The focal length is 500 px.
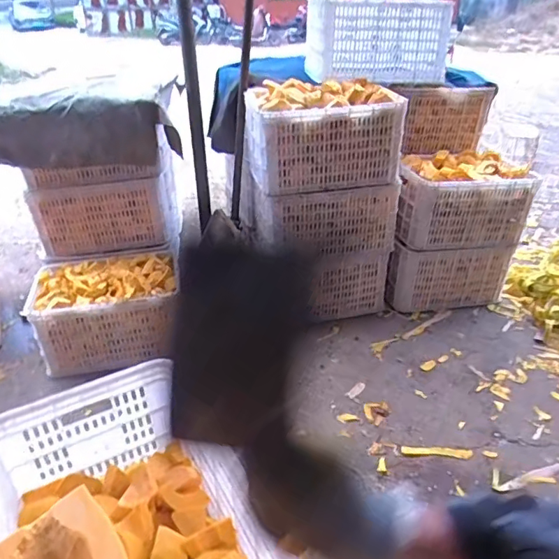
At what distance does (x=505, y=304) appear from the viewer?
7.178 ft

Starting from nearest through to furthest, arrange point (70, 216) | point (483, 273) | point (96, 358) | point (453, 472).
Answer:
point (453, 472) < point (96, 358) < point (70, 216) < point (483, 273)

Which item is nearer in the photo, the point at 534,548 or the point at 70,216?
the point at 534,548

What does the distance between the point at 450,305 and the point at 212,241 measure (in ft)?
3.447

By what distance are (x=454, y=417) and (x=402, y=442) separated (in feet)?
0.703

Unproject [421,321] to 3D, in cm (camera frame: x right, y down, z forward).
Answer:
(57.7, 16.9, 202.1)

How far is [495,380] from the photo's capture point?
1.706 m

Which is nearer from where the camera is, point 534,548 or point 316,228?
point 534,548

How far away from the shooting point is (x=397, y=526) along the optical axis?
1.052 ft

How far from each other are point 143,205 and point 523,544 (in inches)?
70.74

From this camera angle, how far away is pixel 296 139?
1661 mm

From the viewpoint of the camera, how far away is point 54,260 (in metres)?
1.934

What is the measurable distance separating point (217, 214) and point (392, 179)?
769 millimetres

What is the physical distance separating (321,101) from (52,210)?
1.074m

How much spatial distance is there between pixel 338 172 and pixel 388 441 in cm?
90.5

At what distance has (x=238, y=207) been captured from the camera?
2229 millimetres

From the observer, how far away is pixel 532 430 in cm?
151.7

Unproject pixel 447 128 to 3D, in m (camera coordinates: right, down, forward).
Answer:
(0.797, -0.717, 2.363)

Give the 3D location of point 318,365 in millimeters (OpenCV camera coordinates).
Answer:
(133, 293, 1705)

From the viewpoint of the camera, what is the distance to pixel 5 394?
1.671 meters

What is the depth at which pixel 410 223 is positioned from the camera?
6.429 feet

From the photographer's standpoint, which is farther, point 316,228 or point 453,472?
point 316,228

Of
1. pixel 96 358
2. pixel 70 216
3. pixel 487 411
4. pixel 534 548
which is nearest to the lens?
pixel 534 548
